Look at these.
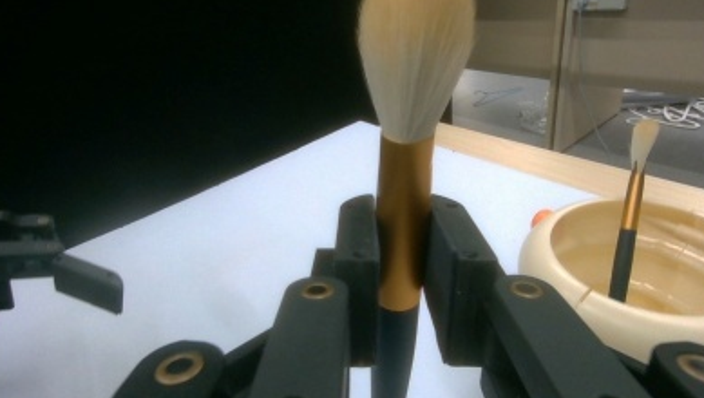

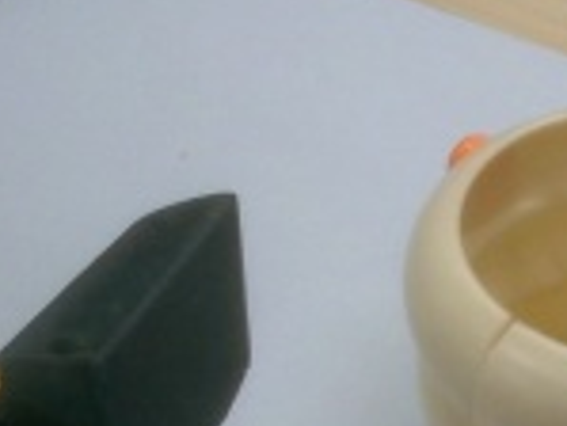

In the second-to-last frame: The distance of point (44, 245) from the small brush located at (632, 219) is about 12.2 inches.
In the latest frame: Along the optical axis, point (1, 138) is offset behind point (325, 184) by 2.7 inches.
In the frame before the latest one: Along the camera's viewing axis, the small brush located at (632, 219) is 7.7 inches out.
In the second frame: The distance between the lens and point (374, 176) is 13.9 inches.
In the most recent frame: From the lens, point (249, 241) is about 13.3 inches away.
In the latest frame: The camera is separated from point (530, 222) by 8.6 inches.
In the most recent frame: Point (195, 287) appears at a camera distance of 3.4 inches.
